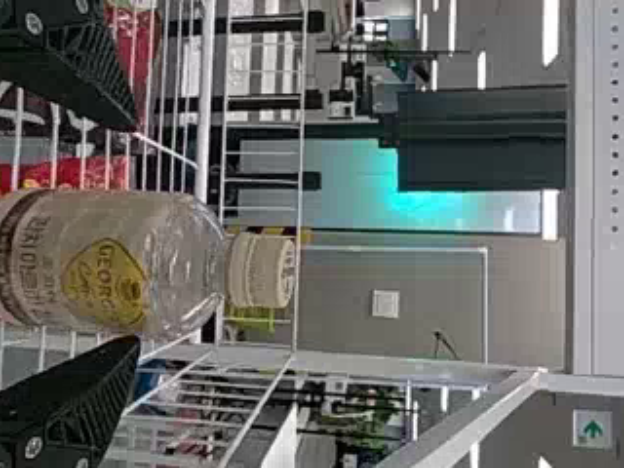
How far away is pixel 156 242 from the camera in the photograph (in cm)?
15.4

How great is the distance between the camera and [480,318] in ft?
6.397

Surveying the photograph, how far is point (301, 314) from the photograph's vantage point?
2052 millimetres

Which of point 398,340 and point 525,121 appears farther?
point 398,340

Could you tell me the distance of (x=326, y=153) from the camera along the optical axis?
2124 mm

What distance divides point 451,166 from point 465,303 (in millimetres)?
859

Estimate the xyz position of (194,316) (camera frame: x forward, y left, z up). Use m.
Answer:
(0.171, 0.048, -0.034)

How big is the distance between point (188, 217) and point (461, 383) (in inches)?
11.96

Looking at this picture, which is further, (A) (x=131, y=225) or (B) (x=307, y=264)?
(B) (x=307, y=264)

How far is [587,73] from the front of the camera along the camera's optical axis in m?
0.372

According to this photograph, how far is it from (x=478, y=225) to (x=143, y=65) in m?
1.823

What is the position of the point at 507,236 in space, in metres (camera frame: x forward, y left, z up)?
(1.993, -0.916, -0.014)

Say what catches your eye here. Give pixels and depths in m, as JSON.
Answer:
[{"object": "yellow emblem", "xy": [108, 281], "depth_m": 0.152}]

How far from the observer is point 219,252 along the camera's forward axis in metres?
0.172

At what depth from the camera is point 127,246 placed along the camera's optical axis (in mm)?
151

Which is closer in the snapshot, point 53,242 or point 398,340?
point 53,242

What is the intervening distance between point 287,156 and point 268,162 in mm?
106

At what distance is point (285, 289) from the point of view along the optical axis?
0.175m
